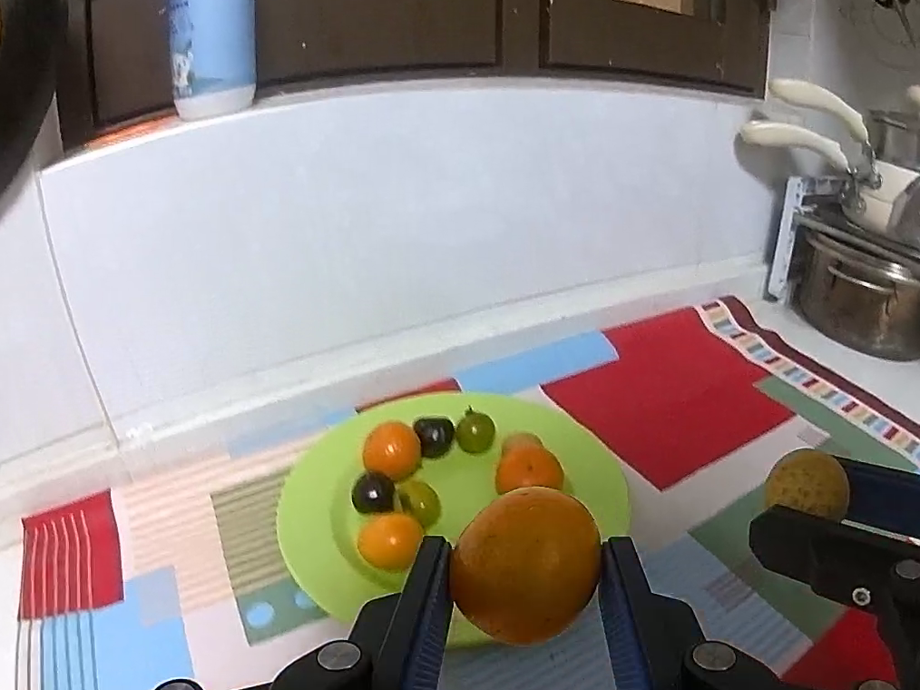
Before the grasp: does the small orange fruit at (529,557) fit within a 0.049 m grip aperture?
yep
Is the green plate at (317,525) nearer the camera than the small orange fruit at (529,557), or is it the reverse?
the small orange fruit
